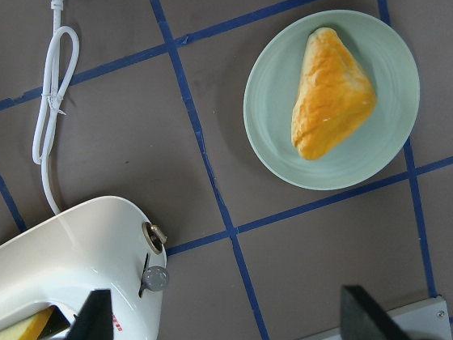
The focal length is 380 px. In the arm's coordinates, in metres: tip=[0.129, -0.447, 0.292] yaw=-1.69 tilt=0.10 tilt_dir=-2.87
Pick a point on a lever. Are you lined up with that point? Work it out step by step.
Lever: at (154, 278)
Going straight down, the gripper lands at: (196, 156)
Error right in the image ≈ -0.045 m
Error up in the image ≈ -0.085 m
Image right, in the arm's axes = (cos(yaw), sin(yaw)) = (cos(-1.69), sin(-1.69)) = (-0.119, -0.993)
Image up, in the arm's axes = (-sin(yaw), cos(yaw)) = (0.993, -0.119)
Move = error right × image right + error up × image up = -0.045 × (-0.119, -0.993) + (-0.085) × (0.993, -0.119) = (-0.079, 0.055) m
Target = tip + move = (0.129, -0.447) + (-0.079, 0.055) = (0.050, -0.392) m
Distance to move = √((-0.079)² + 0.055²) = 0.096 m
Lined up (within 0.02 m)? 0.096 ≥ 0.02, so no
